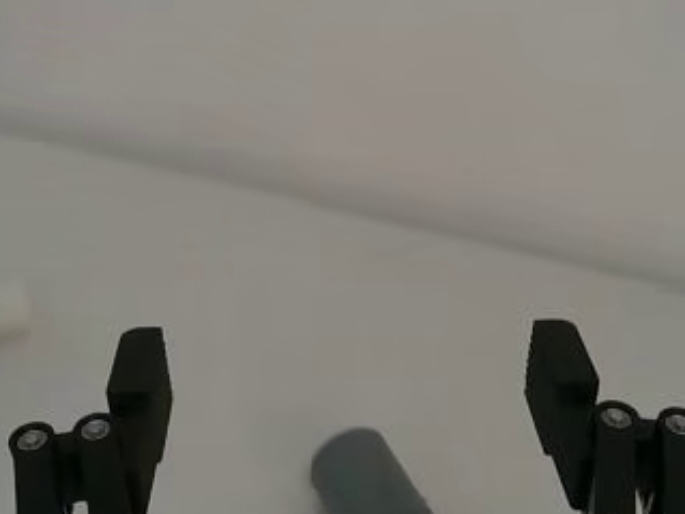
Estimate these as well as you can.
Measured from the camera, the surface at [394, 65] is 16 in away.
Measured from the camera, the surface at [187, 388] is 13 in away.
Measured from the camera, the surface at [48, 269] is 15 in away.
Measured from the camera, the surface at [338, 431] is 12 in away.
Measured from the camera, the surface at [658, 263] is 16 in away.
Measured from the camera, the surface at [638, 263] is 16 in away.
